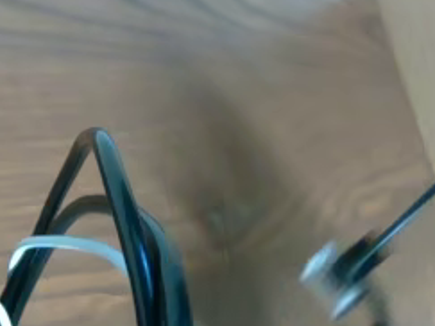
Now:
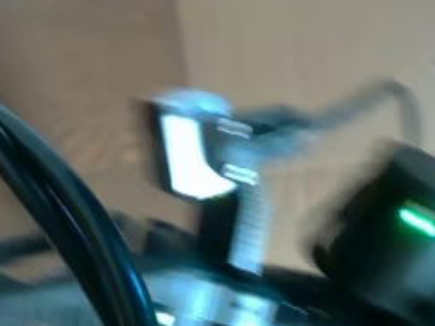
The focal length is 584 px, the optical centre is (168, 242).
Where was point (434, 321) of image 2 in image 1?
moved
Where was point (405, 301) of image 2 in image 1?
moved
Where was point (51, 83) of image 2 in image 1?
[284, 149]
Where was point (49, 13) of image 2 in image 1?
[274, 86]
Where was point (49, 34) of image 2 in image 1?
[276, 106]
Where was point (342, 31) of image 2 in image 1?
out of view
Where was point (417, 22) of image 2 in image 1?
out of view
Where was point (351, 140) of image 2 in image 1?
out of view
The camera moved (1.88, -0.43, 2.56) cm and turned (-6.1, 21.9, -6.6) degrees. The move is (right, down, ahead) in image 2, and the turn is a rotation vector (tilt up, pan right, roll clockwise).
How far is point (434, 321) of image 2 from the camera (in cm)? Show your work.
In image 1: it moved, so can't triangulate
Depth by eye ≈ 25.9 cm
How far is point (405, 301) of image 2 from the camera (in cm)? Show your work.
In image 1: it moved, so can't triangulate
Depth by eye ≈ 25.4 cm
